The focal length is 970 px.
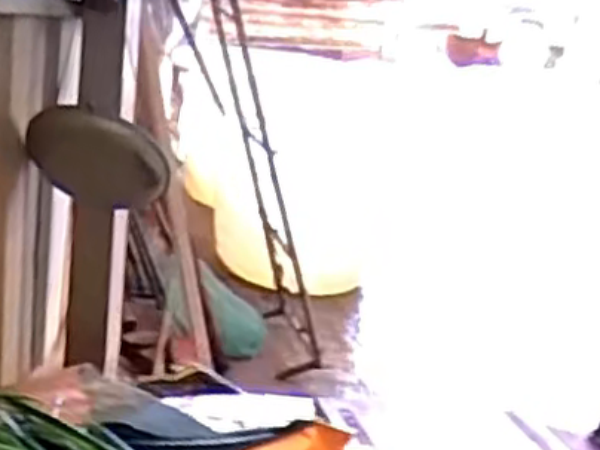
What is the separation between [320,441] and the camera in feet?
3.600

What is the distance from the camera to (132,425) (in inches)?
45.38

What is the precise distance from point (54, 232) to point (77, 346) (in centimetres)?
26.0

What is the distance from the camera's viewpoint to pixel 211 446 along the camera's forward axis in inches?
43.85

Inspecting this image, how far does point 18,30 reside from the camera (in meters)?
1.432

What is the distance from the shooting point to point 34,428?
104.0 cm

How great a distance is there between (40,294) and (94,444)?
71.6 cm

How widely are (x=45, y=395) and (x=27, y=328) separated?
489mm

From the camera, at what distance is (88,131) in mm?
1470

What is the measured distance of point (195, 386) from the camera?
1.390 metres

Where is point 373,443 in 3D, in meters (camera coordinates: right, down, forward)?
(0.188, 0.577, 2.641)

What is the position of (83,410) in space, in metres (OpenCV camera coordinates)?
(-0.266, 0.229, 1.177)

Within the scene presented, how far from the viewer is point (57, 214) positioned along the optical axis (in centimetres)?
166.2

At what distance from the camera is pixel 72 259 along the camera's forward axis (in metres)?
1.730

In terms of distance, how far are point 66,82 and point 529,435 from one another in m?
1.621

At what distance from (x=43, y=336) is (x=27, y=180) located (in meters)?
0.310

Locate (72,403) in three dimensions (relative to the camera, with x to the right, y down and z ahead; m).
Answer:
(-0.286, 0.225, 1.198)
